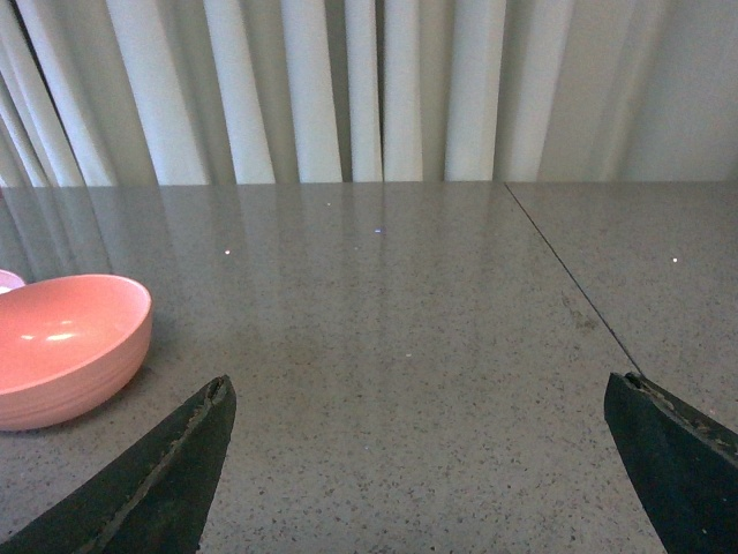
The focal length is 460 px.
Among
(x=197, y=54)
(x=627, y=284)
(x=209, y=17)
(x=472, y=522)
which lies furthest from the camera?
(x=197, y=54)

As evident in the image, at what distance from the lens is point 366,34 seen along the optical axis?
1.999 feet

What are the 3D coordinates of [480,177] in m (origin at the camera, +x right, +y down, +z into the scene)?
(0.173, -0.165, 0.717)

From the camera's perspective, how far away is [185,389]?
12.85 inches

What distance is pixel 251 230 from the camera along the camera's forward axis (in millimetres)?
566

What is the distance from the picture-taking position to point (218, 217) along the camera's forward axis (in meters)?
0.600

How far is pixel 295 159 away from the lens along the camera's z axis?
2.371 ft

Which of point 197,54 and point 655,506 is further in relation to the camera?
point 197,54

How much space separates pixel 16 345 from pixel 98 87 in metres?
0.491

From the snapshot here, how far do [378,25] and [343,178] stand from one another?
22.0 cm

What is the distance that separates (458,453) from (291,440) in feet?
0.337

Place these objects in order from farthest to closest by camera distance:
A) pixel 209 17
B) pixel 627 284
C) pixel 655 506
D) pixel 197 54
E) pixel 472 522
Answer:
pixel 197 54 → pixel 209 17 → pixel 627 284 → pixel 472 522 → pixel 655 506

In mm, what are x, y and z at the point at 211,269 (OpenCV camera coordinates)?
(-165, -14, 480)

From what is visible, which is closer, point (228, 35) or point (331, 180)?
point (228, 35)

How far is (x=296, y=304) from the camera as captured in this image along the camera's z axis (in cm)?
42.0

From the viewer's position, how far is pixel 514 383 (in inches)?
12.77

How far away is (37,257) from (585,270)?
596 millimetres

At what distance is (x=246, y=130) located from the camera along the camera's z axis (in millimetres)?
679

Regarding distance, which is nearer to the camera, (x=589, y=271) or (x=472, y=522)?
(x=472, y=522)

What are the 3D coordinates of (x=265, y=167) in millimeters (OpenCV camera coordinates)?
(-161, -178, 710)

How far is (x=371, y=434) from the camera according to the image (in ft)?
0.943

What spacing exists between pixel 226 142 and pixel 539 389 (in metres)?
0.593

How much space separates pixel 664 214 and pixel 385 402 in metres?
0.493
